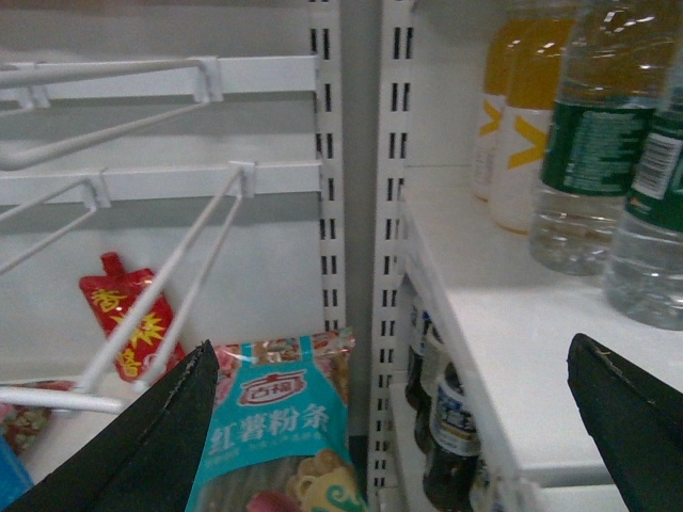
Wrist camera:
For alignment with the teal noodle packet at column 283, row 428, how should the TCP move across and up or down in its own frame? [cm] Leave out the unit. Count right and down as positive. [-7.5, 28.7]
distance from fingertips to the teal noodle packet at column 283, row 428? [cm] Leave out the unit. 36.6
